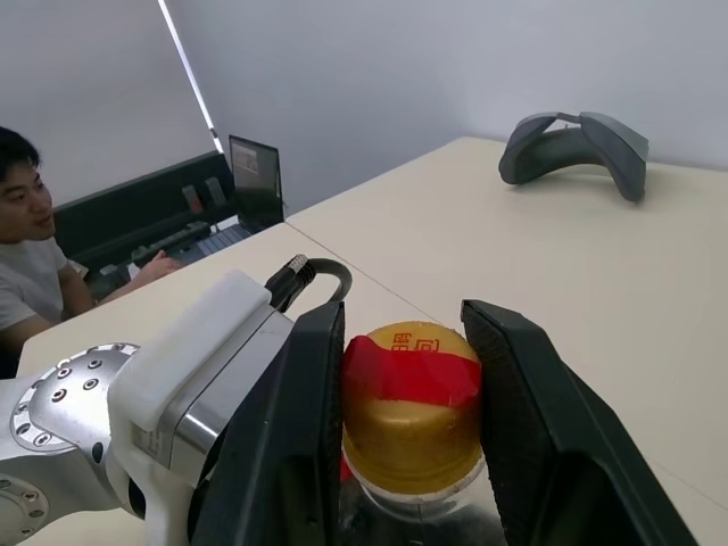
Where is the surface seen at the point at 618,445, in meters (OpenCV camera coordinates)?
(0.035, 0.023, 0.060)

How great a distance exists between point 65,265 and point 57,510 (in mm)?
1049

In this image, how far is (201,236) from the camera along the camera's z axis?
3.368 ft

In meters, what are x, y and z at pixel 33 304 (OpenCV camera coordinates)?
(-0.695, 0.068, 0.951)

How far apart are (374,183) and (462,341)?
0.658m

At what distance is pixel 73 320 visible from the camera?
23.61 inches

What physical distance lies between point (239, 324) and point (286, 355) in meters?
0.047

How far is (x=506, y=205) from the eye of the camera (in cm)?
54.2

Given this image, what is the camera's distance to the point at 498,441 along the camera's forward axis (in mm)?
74

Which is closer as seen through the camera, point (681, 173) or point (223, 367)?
point (223, 367)

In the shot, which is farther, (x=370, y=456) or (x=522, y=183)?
(x=522, y=183)

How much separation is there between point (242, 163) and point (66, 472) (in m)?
0.831

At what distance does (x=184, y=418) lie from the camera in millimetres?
101

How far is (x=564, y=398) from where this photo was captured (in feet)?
0.207

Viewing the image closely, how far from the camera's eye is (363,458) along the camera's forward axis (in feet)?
0.272

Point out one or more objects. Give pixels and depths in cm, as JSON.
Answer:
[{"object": "cap", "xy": [411, 410], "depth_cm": 7.7}]

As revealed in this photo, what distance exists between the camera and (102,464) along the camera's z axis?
166 millimetres

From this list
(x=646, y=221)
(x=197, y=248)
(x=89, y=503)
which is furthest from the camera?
(x=197, y=248)
